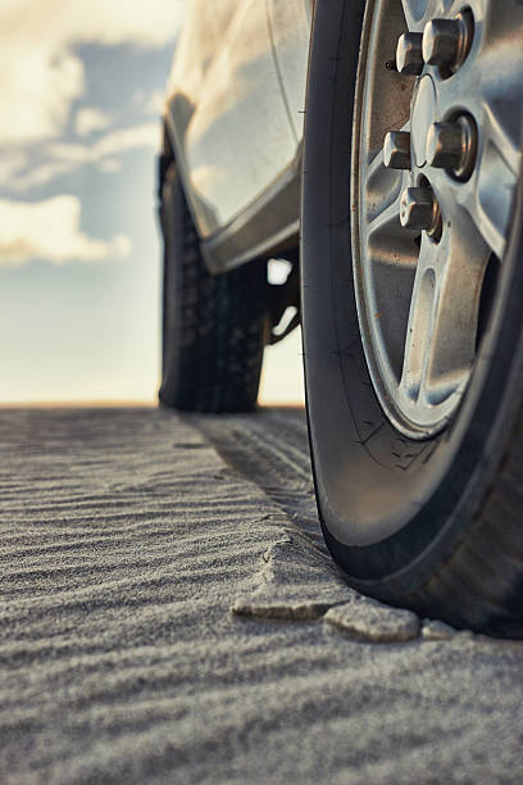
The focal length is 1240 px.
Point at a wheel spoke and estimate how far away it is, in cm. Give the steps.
Pixel: (444, 314)
Edge pixels: (426, 404), (462, 209)
Apparent size = √((462 - 426)² + (404 - 209)²) = 198 px
Actual size ≈ 13.9 cm
Distance from the camera = focal length · actual size / apparent size = 1240 · 13.9 / 198 = 87.1 cm
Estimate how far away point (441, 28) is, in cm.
81.9
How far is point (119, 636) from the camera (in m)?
0.756
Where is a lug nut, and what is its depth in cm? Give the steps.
Pixel: (453, 146)
Edge pixels: (453, 173), (458, 118)
Apparent size = √((458 - 453)² + (173 - 118)²) = 55 px
Actual size ≈ 3.6 cm
Distance from the camera = focal length · actual size / apparent size = 1240 · 3.6 / 55 = 81.2 cm
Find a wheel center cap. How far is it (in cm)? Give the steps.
Pixel: (422, 118)
Edge pixels: (417, 166), (427, 76)
Apparent size = √((427 - 417)² + (166 - 76)²) = 91 px
Actual size ≈ 6.3 cm
Distance from the camera = focal length · actual size / apparent size = 1240 · 6.3 / 91 = 85.8 cm
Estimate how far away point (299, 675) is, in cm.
70.9
